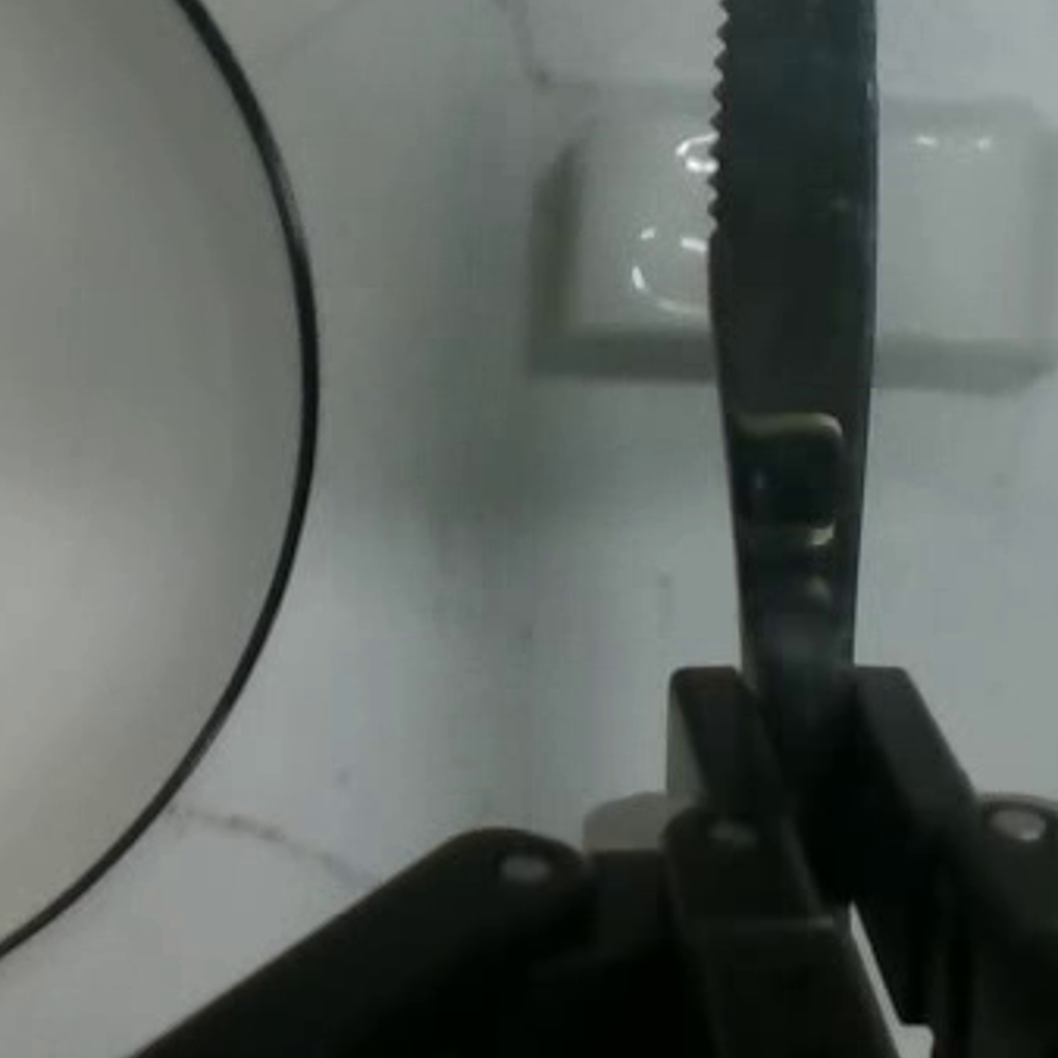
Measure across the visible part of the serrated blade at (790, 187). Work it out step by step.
Actual span ~ 1.4 cm
Opposite edges: (715, 187), (874, 187)
Span in pixels = 874 - 715 = 159 px
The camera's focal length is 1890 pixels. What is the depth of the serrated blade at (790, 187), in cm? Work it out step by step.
Depth = focal length * actual span / span in pixels = 1890 * 1.4 / 159 = 16.6 cm
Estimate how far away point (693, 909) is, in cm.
12.3
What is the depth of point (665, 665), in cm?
26.7
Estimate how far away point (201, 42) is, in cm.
25.4
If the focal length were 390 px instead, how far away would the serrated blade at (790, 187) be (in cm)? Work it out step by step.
Depth = focal length * actual span / span in pixels = 390 * 1.4 / 159 = 3.4 cm
